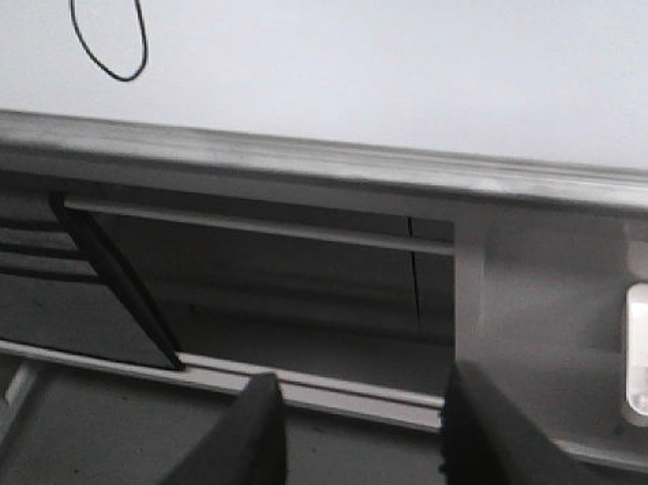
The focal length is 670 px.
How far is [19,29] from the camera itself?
372mm

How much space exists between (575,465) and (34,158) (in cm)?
40.2

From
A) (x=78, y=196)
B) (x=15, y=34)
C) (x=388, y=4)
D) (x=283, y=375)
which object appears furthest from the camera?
(x=283, y=375)

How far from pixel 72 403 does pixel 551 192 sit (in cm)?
111.0

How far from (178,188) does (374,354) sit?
2.638 ft

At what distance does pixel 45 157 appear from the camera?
0.408m

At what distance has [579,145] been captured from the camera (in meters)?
0.304

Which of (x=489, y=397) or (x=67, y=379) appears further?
(x=67, y=379)

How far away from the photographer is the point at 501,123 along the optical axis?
1.016ft

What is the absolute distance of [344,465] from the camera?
1081 millimetres

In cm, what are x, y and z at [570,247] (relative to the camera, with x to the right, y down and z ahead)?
(15.0, 0.3, 39.9)

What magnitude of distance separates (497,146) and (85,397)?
1.092 meters

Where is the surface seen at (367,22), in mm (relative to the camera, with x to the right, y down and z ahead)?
(20, -102, 309)

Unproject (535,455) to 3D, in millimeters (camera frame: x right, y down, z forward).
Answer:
(26, 27, 82)

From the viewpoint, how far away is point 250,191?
0.395m

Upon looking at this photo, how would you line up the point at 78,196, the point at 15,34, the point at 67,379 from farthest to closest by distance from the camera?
the point at 67,379
the point at 78,196
the point at 15,34

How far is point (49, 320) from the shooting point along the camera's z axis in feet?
2.294

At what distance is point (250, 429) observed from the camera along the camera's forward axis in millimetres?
92

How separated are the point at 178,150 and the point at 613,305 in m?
0.299

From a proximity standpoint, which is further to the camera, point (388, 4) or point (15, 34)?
point (15, 34)

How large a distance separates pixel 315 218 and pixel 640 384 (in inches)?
8.96

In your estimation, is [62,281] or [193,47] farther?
[62,281]

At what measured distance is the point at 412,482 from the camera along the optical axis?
104.7 cm
